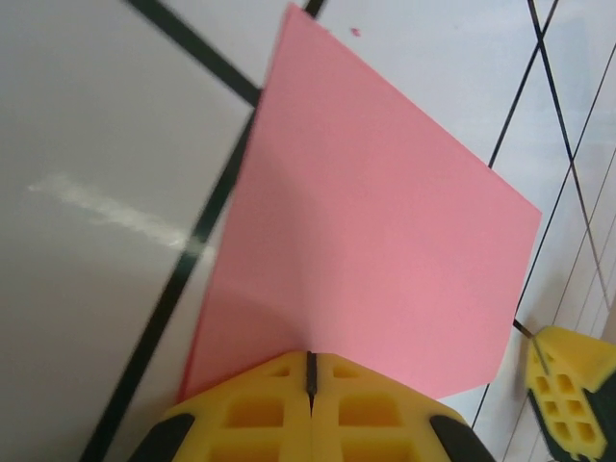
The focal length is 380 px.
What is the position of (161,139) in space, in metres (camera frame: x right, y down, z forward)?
(-0.023, -0.015, 0.060)

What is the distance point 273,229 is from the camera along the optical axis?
8.0 centimetres

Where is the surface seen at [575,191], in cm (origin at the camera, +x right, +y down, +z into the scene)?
(17.3, -2.7, 24.2)

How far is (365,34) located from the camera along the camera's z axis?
0.086m

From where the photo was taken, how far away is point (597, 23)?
0.197 metres

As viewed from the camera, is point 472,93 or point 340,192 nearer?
point 340,192

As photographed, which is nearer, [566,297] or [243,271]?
[243,271]

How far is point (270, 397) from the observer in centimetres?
7.1

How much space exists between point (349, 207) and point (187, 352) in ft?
0.164

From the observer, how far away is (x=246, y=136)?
0.071 meters

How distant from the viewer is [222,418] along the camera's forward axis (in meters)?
0.065

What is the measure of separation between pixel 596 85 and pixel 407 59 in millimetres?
195

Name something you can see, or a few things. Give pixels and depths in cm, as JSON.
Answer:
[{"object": "paper", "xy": [375, 242], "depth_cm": 10.6}]

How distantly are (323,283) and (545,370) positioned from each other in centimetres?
19.0

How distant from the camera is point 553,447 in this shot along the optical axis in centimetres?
21.7

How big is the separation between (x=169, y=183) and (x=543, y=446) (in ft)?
1.512

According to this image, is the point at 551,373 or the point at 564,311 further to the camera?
the point at 564,311

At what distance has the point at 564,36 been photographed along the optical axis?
0.170m
